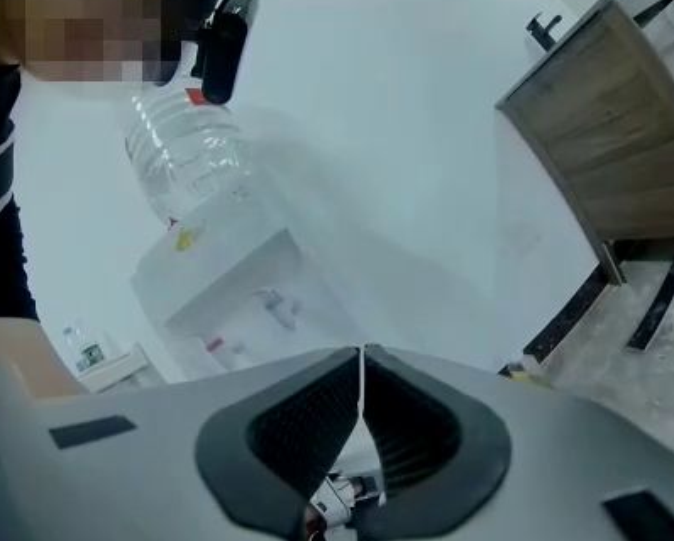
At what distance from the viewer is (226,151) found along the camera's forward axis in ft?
1.40

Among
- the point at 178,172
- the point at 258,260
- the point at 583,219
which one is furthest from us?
the point at 583,219

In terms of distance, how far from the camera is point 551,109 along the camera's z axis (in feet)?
1.47

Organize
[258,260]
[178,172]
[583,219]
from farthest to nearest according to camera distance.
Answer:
[583,219], [178,172], [258,260]

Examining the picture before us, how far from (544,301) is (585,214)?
0.30 metres

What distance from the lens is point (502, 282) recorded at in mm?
646

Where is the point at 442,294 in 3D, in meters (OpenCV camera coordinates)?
(0.281, 0.070, 0.660)

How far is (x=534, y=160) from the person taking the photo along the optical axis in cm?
61.0

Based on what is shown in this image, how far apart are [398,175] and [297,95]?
1.276 feet

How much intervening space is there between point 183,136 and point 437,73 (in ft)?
2.42

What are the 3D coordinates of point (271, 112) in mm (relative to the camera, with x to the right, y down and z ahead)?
(-202, -452, 651)

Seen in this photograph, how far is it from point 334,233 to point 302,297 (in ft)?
1.12

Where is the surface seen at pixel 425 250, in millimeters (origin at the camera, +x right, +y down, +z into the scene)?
(235, -49, 654)

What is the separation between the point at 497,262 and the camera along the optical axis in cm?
64.3

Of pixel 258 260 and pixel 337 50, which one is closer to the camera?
pixel 258 260

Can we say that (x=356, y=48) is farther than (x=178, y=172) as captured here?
Yes

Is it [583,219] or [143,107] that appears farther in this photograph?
[583,219]

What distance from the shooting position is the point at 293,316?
36.1 cm

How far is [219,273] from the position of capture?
13.71 inches

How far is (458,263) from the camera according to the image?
2.134ft

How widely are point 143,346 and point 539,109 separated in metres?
1.39

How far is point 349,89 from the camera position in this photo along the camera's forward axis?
0.63m

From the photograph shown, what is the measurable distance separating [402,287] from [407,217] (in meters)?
0.18
